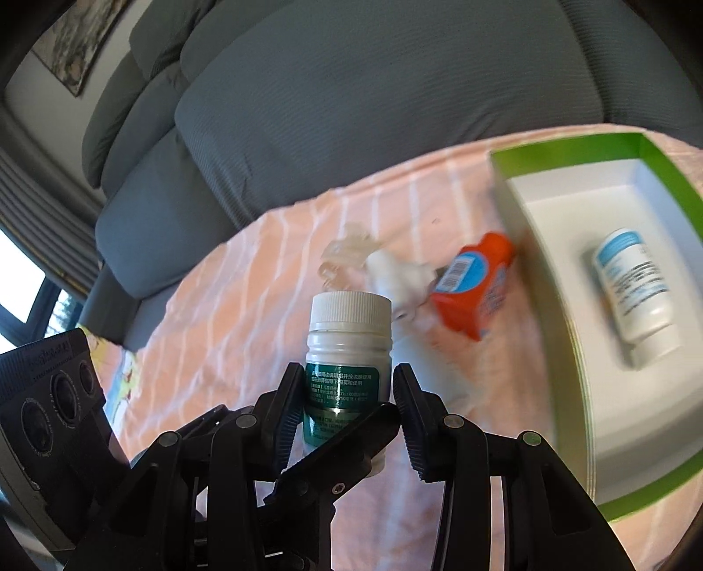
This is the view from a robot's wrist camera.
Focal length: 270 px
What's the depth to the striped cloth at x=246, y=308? 375 mm
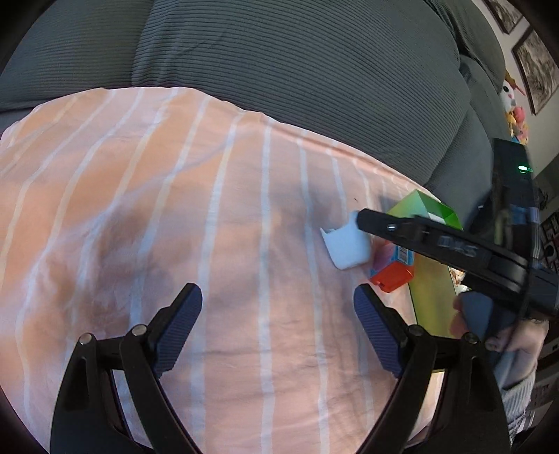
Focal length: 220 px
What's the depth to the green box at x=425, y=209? 247 mm
